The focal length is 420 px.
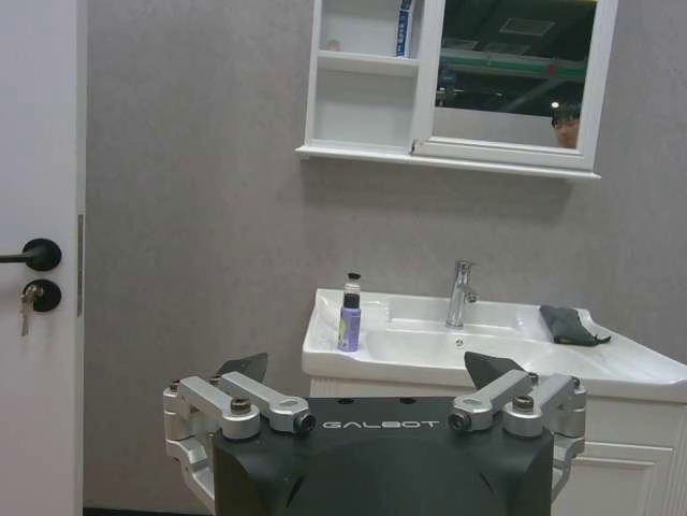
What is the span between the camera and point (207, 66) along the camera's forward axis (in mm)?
1139

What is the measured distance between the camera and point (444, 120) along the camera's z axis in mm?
1084

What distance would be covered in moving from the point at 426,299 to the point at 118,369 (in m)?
0.93

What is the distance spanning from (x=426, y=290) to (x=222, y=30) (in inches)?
35.96

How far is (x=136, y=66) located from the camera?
1136 mm

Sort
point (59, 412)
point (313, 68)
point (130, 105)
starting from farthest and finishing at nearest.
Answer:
point (130, 105) > point (313, 68) > point (59, 412)

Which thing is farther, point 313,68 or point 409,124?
point 409,124

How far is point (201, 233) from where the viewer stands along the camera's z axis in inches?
47.07

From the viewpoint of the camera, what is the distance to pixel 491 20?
41.07 inches

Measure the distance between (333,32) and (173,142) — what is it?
529 millimetres

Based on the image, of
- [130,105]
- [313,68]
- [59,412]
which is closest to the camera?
[59,412]

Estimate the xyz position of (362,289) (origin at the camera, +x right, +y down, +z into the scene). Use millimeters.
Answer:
(48, 76, 1220)

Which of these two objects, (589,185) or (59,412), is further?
(589,185)

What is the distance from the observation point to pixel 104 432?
1268 millimetres

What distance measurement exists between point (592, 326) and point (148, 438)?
1340 millimetres

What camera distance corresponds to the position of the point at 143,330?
4.031 feet

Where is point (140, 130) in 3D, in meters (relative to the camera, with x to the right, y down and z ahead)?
(-0.571, -0.369, 1.158)

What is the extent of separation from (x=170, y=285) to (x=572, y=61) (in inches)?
48.84

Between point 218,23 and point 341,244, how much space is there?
0.69m

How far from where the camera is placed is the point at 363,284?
1.22 m

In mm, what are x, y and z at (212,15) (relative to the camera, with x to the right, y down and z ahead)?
(-360, -668, 1122)

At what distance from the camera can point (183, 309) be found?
1.22m
